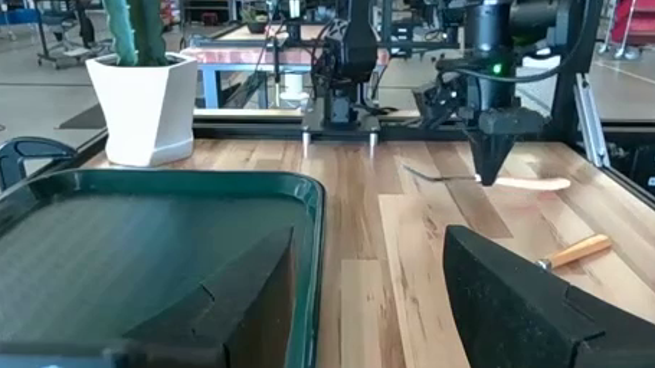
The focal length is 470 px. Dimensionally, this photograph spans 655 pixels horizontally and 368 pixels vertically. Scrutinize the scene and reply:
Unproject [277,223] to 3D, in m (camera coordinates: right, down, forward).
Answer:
(-0.054, 0.042, 0.506)

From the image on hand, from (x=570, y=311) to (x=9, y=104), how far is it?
16.022 ft

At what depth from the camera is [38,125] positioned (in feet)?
11.38

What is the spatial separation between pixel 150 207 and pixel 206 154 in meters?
0.18

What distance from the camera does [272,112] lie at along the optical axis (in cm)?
86.1

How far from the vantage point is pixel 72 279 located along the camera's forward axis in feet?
1.34

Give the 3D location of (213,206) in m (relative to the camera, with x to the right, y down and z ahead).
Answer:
(-0.132, 0.025, 0.545)

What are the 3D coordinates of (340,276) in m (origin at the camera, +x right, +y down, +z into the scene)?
(0.012, 0.082, 0.419)

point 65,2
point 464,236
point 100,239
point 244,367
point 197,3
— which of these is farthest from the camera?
point 65,2

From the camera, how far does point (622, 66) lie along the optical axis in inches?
174.31

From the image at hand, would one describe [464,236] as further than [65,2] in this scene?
No

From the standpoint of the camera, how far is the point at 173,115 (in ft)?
2.13

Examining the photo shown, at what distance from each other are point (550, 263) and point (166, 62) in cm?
55.4

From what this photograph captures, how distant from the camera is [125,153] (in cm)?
65.9

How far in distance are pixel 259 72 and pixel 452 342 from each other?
1.58m

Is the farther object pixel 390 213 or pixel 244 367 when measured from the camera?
pixel 390 213

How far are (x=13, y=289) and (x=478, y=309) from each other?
0.43m

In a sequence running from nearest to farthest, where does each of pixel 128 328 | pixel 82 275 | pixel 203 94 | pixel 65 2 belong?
pixel 128 328 → pixel 82 275 → pixel 203 94 → pixel 65 2

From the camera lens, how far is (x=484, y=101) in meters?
0.48

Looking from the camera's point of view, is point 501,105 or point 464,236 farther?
point 501,105

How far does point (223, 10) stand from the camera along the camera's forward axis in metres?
4.45

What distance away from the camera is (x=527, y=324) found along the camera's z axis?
70 mm

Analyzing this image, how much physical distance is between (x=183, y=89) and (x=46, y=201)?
0.22 meters
